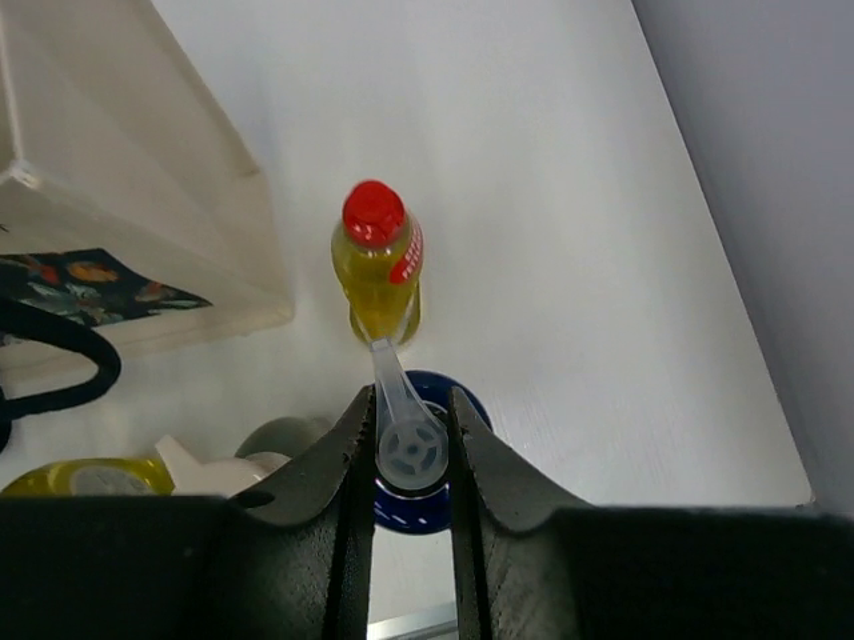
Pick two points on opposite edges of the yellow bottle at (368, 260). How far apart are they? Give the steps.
Physical size ≈ 4.8 cm
Opposite edges: (333, 259), (421, 263)
Apparent size = sqrt((421 - 333)^2 + (263 - 259)^2) = 88 px
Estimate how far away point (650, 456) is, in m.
0.42
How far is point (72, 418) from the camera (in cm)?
41.3
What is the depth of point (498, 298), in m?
0.45
